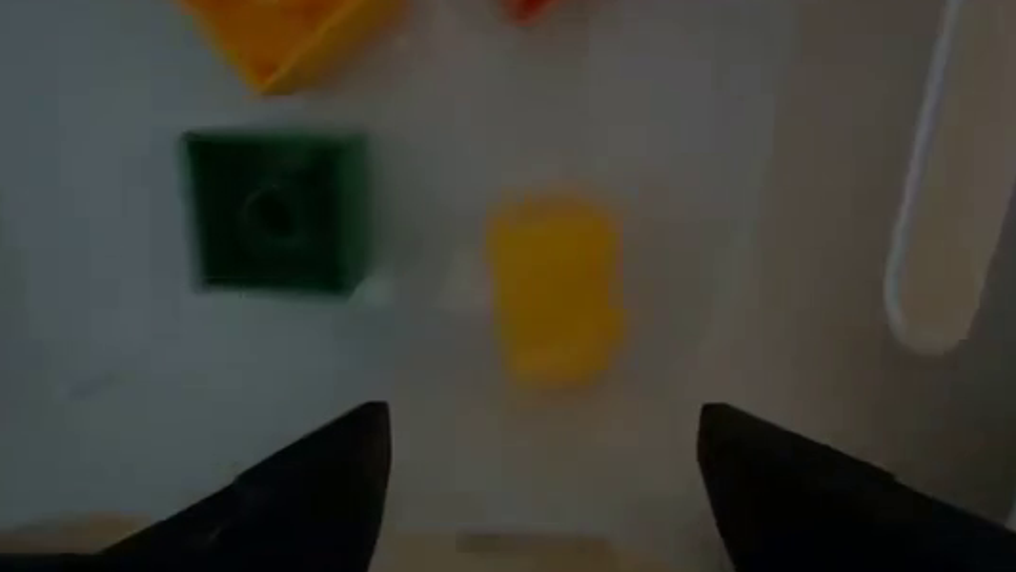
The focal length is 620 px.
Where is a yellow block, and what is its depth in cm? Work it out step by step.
Location: (551, 286)
Edges: (492, 293), (622, 286)
Size in the image = √((622 − 492)² + (293 − 286)²) = 130 px
Physical size ≈ 2.5 cm
Depth = focal length × physical size / size in the image = 620 × 2.5 / 130 = 11.9 cm
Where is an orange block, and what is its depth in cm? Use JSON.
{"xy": [275, 12], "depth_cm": 11.8}
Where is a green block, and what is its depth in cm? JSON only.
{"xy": [273, 206], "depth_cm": 12.9}
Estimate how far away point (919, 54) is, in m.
0.130
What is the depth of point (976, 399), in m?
0.157
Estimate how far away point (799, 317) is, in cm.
15.1
